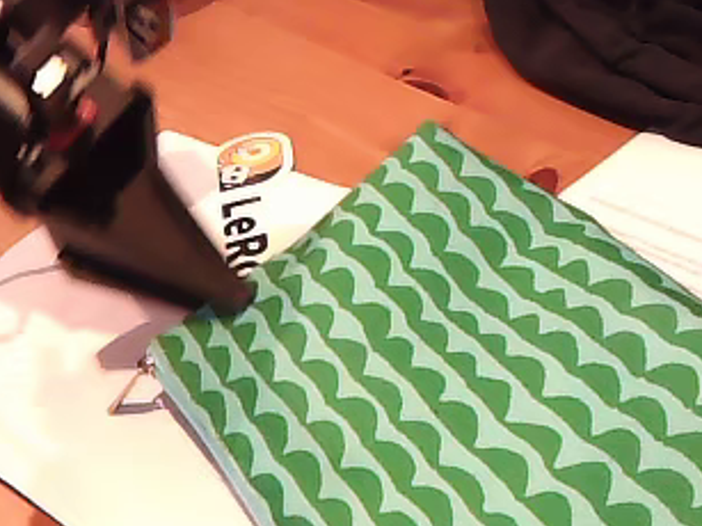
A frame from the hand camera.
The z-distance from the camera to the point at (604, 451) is 296 mm.
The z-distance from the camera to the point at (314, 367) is 350 mm.
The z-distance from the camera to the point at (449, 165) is 392 mm.
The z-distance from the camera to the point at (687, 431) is 287 mm.
